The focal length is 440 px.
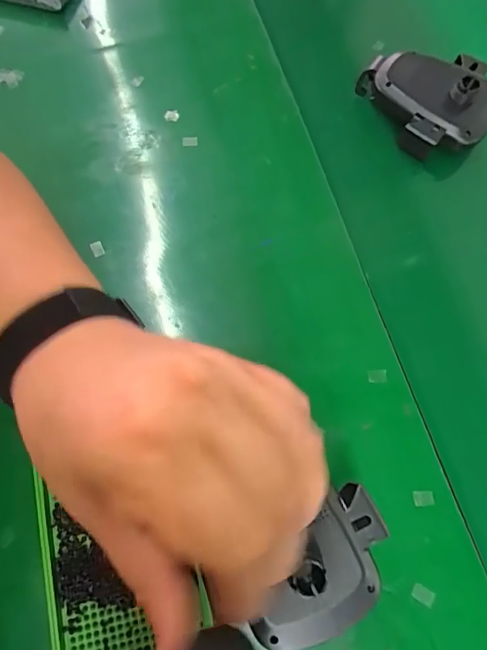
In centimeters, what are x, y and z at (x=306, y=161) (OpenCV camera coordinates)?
(5.3, -13.8, 36.5)

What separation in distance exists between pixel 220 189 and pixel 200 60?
135 mm

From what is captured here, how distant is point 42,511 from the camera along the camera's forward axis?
271 mm

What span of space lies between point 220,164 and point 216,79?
3.54 inches

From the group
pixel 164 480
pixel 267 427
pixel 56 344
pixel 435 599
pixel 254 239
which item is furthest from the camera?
pixel 254 239

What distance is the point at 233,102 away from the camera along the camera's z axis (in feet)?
1.260

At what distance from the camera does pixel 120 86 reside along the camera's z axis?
1.257ft

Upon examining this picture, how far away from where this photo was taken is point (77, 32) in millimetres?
413

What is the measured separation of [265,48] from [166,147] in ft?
0.459

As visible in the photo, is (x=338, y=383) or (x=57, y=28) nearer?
(x=338, y=383)

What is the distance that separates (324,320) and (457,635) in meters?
0.207

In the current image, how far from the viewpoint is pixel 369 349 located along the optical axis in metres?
0.327

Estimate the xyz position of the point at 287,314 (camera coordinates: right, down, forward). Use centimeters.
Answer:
(3.3, -0.9, 33.6)

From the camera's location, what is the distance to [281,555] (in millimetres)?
150

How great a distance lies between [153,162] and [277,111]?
0.119 m

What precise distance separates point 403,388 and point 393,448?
0.042m

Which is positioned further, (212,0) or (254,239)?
(212,0)

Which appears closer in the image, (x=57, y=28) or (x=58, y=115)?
(x=58, y=115)

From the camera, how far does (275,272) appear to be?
348 mm

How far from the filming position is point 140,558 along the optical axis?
0.164 metres

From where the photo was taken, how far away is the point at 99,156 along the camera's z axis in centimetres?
36.3

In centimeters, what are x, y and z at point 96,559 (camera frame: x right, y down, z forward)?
(-8.9, 14.0, 26.8)

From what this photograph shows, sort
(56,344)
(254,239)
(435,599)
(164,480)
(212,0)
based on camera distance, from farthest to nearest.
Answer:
(212,0) > (254,239) > (435,599) > (56,344) > (164,480)
